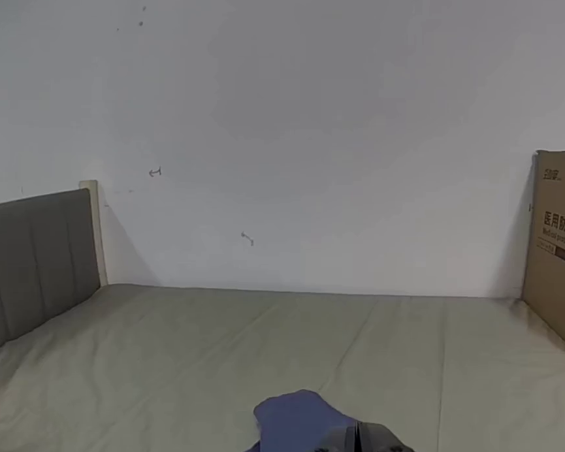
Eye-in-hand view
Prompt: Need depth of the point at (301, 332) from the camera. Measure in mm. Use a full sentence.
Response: The point at (301, 332) appears at a camera distance of 871mm.

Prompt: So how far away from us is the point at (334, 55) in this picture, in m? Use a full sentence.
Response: The estimated depth of the point at (334, 55) from the camera is 1.065m.

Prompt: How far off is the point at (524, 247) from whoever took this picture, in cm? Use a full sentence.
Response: The point at (524, 247) has a depth from the camera of 102.3cm.

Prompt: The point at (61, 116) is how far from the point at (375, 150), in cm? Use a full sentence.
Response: As the crow flies, the point at (375, 150) to the point at (61, 116) is 120.1cm.

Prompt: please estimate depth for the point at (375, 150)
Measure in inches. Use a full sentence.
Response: The point at (375, 150) appears at a camera distance of 42.7in.

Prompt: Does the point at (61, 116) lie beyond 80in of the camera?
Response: no

